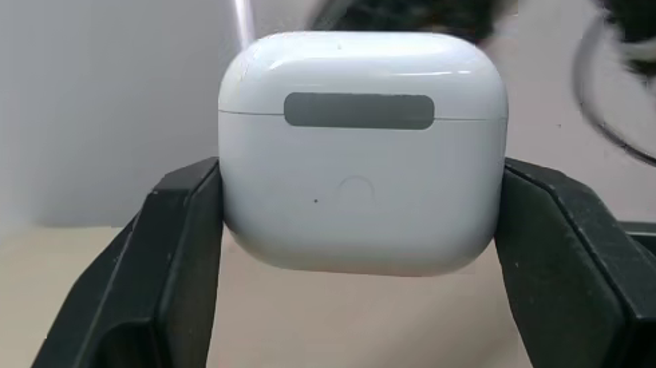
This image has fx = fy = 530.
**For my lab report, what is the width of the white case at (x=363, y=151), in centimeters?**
around 4.9 centimeters

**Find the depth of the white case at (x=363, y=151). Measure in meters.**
around 0.089 meters

